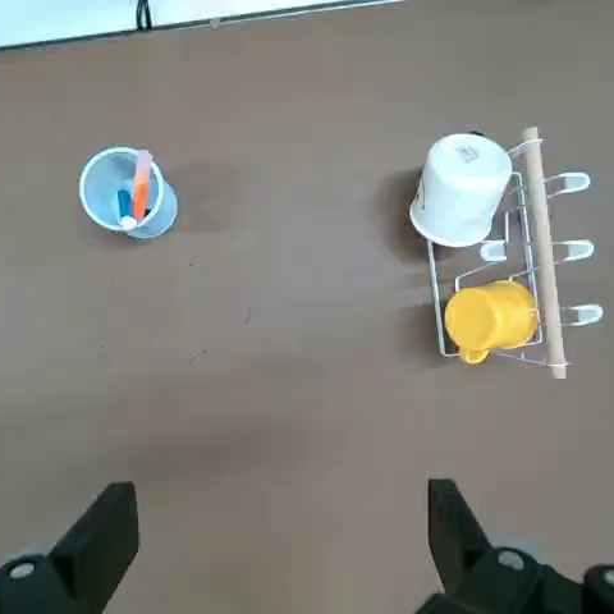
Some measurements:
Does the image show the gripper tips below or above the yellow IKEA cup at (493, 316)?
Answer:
below
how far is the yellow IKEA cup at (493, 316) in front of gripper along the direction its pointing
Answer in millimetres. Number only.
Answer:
337
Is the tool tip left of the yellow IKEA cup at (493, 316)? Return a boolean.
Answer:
true
